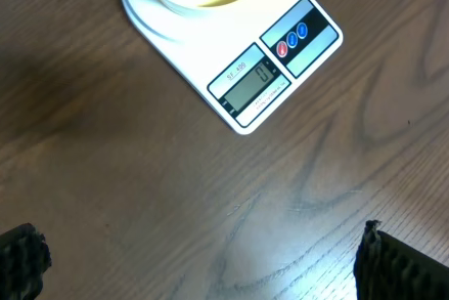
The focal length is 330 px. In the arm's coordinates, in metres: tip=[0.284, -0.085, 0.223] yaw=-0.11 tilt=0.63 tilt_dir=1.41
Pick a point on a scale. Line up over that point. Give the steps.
Scale: pixel (245, 49)
Spot straight below the gripper: (193, 206)
Gap right in the picture ≈ 0.049 m
Gap up in the picture ≈ 0.151 m
Picture right, in the arm's axes = (cos(yaw), sin(yaw)) = (cos(-0.11), sin(-0.11)) = (0.994, -0.110)
Picture up, in the arm's axes = (-sin(yaw), cos(yaw)) = (0.110, 0.994)
Move = gap right * picture right + gap up * picture up = 0.049 * (0.994, -0.110) + 0.151 * (0.110, 0.994) = (0.065, 0.145) m
Target = tip + move = (0.284, -0.085) + (0.065, 0.145) = (0.349, 0.060) m
Distance to move = sqrt(0.065^2 + 0.145^2) = 0.159 m
Lined up before moving (within 0.02 m)? 0.159 >= 0.02, so no
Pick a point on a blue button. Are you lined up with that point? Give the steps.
Blue button: pixel (302, 29)
Spot straight below the gripper: (193, 206)
Gap right in the picture ≈ 0.106 m
Gap up in the picture ≈ 0.176 m
Picture right, in the arm's axes = (cos(yaw), sin(yaw)) = (cos(-0.11), sin(-0.11)) = (0.994, -0.110)
Picture up, in the arm's axes = (-sin(yaw), cos(yaw)) = (0.110, 0.994)
Move = gap right * picture right + gap up * picture up = 0.106 * (0.994, -0.110) + 0.176 * (0.110, 0.994) = (0.125, 0.163) m
Target = tip + move = (0.284, -0.085) + (0.125, 0.163) = (0.409, 0.078) m
Distance to move = sqrt(0.125^2 + 0.163^2) = 0.205 m
Lined up (within 0.02 m)? 0.205 >= 0.02, so no
